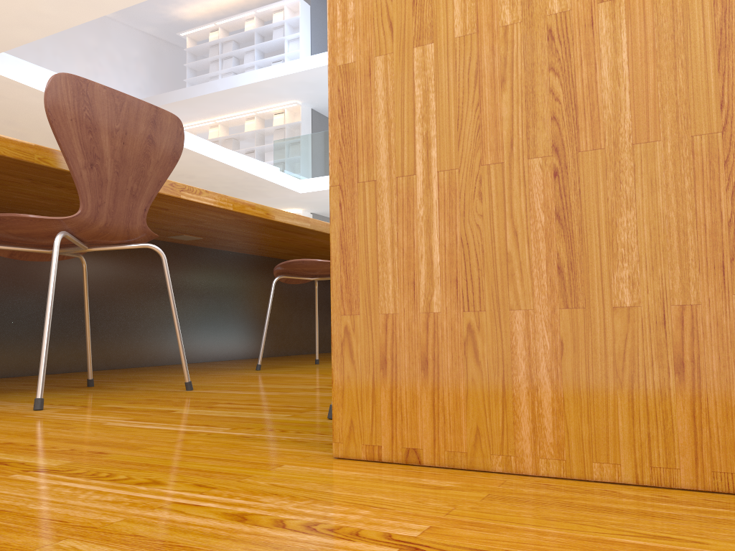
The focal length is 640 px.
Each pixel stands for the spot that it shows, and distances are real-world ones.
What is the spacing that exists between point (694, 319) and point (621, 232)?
10cm

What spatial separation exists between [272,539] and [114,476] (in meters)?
0.28

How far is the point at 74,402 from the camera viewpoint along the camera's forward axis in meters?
1.35

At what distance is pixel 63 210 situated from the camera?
212cm

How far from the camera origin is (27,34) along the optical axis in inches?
221

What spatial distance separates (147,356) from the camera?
9.01 feet

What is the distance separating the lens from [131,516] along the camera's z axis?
50cm

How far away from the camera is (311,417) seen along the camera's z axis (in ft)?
3.46

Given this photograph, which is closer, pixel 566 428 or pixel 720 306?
pixel 720 306

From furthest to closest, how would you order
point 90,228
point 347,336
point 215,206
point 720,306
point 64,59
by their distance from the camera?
point 64,59 > point 215,206 > point 90,228 > point 347,336 > point 720,306

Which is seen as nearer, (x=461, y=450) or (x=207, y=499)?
(x=207, y=499)

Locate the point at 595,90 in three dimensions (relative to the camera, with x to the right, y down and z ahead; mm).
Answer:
(218, -178, 609)

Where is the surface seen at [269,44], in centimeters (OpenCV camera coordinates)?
(-189, -446, 1227)

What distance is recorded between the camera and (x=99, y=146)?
1400 mm

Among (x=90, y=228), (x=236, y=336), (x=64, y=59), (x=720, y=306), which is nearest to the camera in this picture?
(x=720, y=306)

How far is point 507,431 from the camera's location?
627mm

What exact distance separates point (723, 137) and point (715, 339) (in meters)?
0.18

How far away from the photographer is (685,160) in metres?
0.57

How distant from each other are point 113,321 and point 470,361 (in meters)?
2.26

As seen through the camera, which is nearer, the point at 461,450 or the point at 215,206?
the point at 461,450

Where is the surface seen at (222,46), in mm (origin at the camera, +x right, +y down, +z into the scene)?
(-2941, -4648, 12942)

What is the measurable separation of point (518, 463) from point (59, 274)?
2207 mm

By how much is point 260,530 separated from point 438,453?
0.25 m
